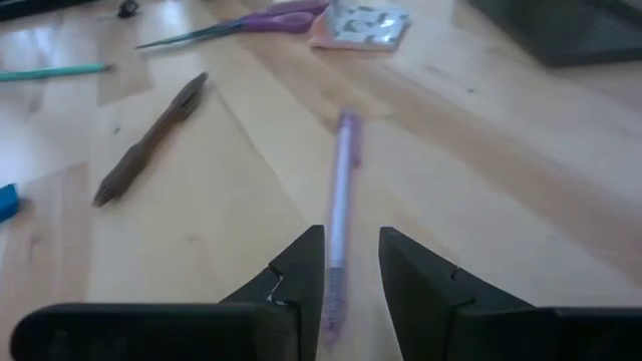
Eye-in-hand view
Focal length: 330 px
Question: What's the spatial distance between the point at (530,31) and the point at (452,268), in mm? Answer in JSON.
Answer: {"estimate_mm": 273}

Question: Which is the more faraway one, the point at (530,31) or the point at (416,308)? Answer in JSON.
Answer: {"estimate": "point at (530,31)"}

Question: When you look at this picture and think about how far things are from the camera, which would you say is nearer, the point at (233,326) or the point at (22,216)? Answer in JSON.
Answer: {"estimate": "point at (233,326)"}

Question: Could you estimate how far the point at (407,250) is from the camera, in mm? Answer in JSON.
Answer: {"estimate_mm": 85}

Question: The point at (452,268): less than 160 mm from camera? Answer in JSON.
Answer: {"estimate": true}

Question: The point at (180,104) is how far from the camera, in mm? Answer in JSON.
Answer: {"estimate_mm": 232}

